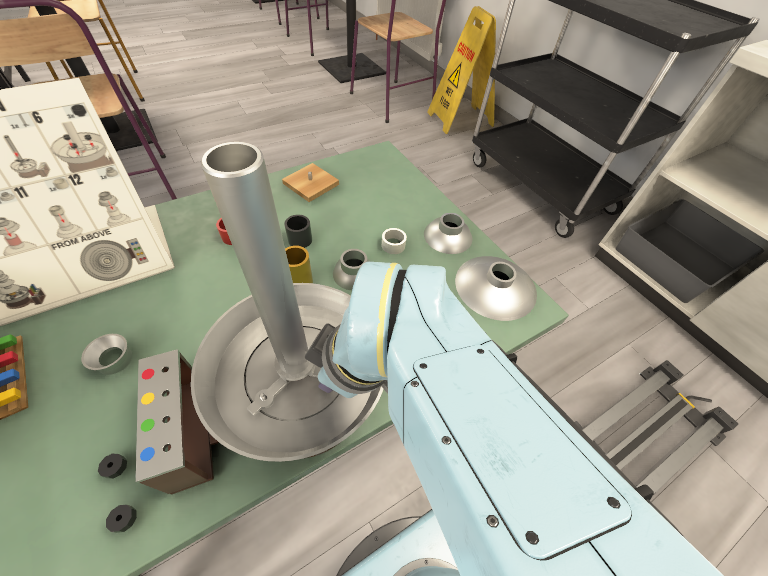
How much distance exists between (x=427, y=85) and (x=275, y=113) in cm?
117.1

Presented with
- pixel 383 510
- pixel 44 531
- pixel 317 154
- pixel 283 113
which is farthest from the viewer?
pixel 283 113

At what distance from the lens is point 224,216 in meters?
0.242

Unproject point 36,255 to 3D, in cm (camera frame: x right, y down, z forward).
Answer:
(-53.3, -5.0, 55.8)

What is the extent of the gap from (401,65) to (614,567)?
3410 mm

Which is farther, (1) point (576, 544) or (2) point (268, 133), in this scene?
(2) point (268, 133)

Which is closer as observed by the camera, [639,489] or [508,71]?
[639,489]

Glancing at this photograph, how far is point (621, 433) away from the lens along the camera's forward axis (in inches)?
48.83

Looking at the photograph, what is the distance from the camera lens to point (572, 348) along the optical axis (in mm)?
1433

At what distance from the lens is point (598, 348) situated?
1.439 m

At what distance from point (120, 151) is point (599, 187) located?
2.588m

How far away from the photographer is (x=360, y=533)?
1028mm

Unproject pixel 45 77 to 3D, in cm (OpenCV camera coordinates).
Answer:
(-233.2, -145.0, 250.9)

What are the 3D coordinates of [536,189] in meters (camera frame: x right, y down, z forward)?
(0.753, -0.486, 1.798)

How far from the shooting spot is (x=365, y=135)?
7.503ft

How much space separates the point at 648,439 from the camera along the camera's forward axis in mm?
1207

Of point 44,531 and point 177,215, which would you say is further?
point 177,215

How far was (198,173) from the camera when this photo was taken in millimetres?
1966

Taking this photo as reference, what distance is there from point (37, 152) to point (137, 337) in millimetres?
298

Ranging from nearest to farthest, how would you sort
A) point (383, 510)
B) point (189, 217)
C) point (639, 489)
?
point (639, 489) < point (189, 217) < point (383, 510)

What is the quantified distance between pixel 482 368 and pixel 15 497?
58.6cm

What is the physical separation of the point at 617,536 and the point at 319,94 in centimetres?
290.4

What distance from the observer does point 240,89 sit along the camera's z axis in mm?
2559
